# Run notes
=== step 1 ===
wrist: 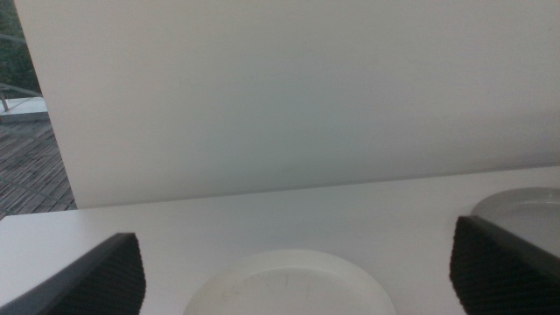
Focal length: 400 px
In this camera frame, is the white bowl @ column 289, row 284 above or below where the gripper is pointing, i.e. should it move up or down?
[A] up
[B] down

B

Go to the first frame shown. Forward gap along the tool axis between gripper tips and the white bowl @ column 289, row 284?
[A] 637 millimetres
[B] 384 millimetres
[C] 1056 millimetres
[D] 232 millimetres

D

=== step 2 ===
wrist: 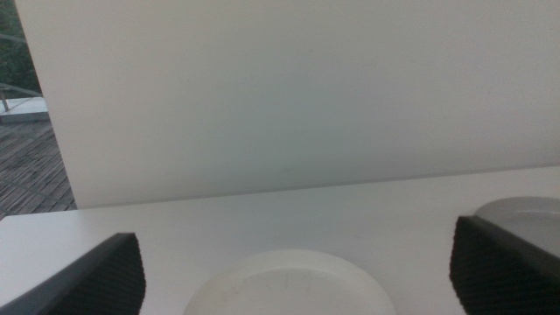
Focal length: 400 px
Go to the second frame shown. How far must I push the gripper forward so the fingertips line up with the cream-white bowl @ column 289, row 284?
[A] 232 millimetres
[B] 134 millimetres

A

